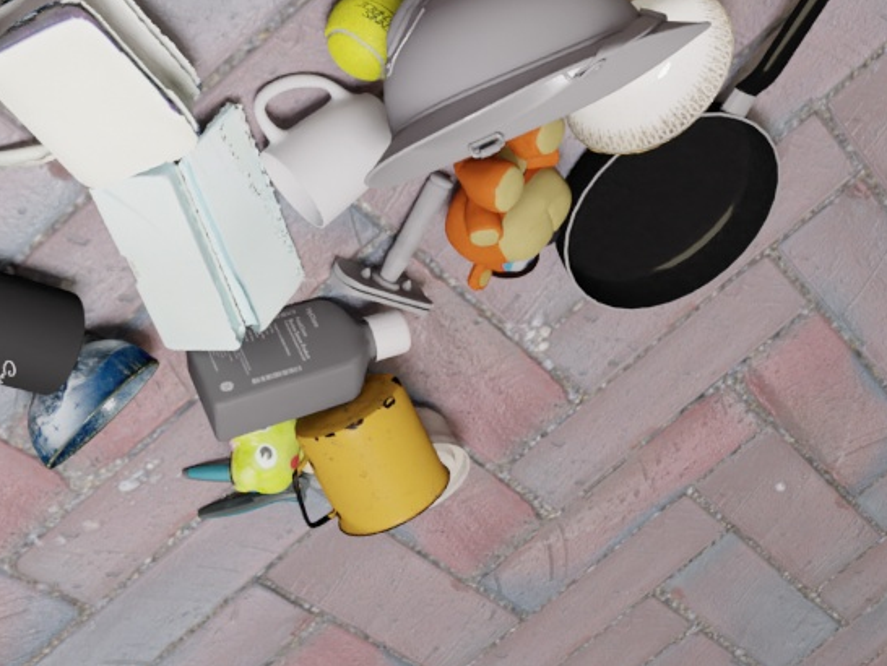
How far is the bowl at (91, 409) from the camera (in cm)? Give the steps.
Edge pixels: (139, 346), (35, 454)
Physical size ≈ 11.4 cm
Apparent size = √((139 − 35)² + (454 − 346)²) = 150 px
Focal length ≈ 1490 px
Distance from the camera = focal length × physical size ÷ apparent size = 1490 × 11.4 ÷ 150 = 113.2 cm
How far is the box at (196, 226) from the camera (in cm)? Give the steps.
Edge pixels: (149, 170), (237, 348)
Physical size ≈ 14.9 cm
Apparent size = √((237 − 149)² + (348 − 170)²) = 199 px
Distance from the camera = focal length × physical size ÷ apparent size = 1490 × 14.9 ÷ 199 = 111.6 cm
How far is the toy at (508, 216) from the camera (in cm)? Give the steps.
Edge pixels: (562, 122), (472, 289)
Physical size ≈ 14.7 cm
Apparent size = √((562 − 472)² + (289 − 122)²) = 190 px
Distance from the camera = focal length × physical size ÷ apparent size = 1490 × 14.7 ÷ 190 = 115.3 cm
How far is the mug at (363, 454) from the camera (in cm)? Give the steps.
Edge pixels: (367, 374), (431, 505)
Physical size ≈ 11.7 cm
Apparent size = √((431 − 367)² + (505 − 374)²) = 146 px
Distance from the camera = focal length × physical size ÷ apparent size = 1490 × 11.7 ÷ 146 = 119.4 cm
